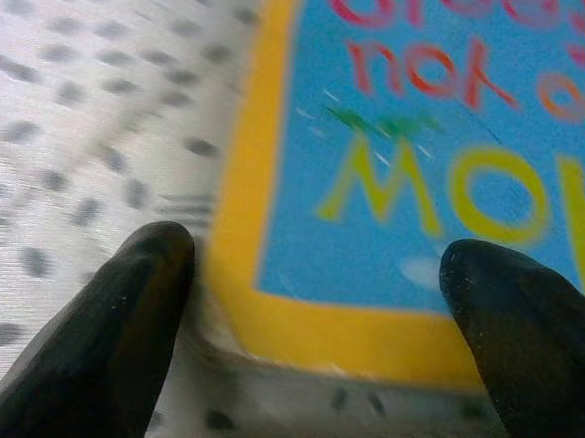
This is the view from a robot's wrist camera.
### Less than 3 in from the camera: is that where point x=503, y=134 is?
no

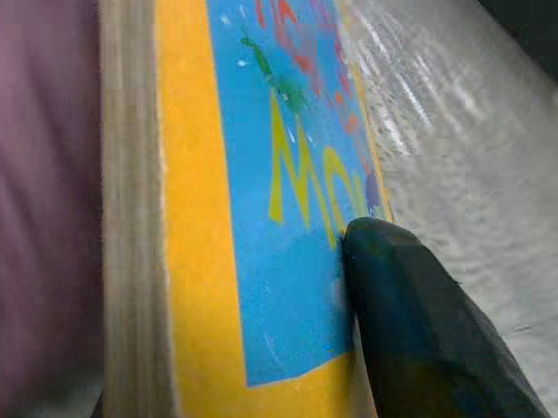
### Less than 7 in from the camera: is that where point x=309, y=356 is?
yes

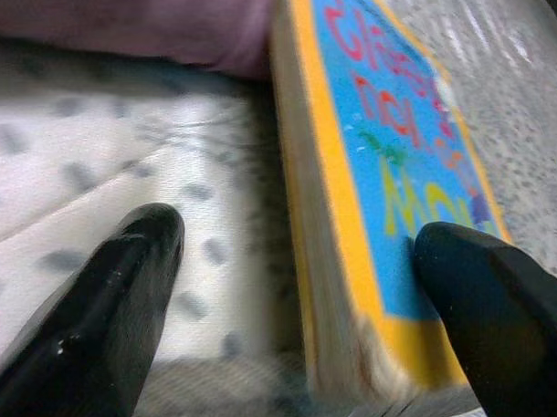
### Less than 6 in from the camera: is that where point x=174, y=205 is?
yes

